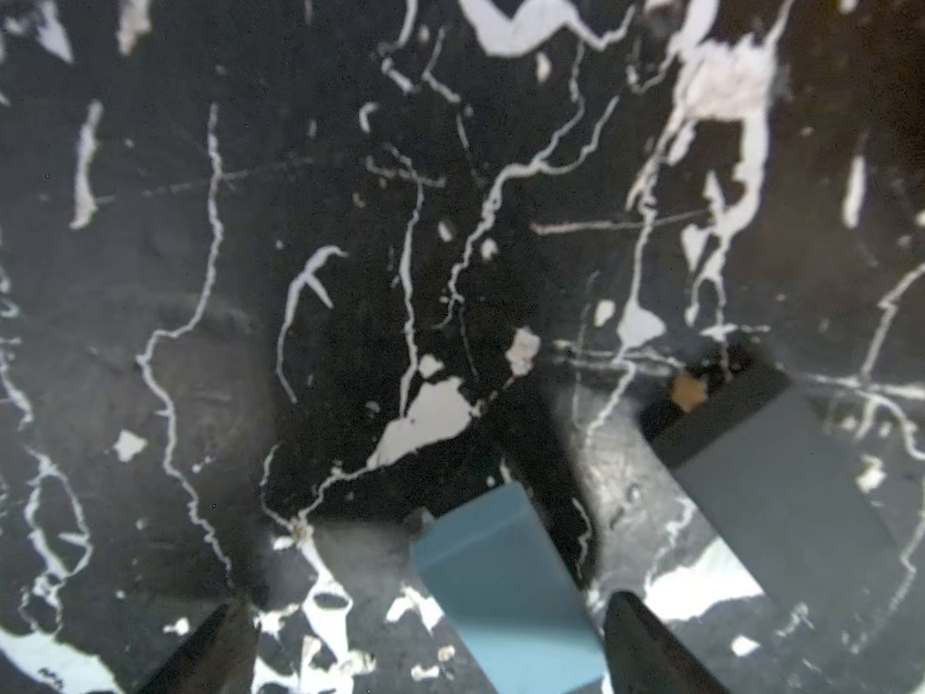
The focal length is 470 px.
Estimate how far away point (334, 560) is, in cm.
9.8
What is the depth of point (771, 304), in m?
0.083
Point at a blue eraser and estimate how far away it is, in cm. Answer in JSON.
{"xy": [487, 562], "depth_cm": 8.7}
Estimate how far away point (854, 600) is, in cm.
10.6
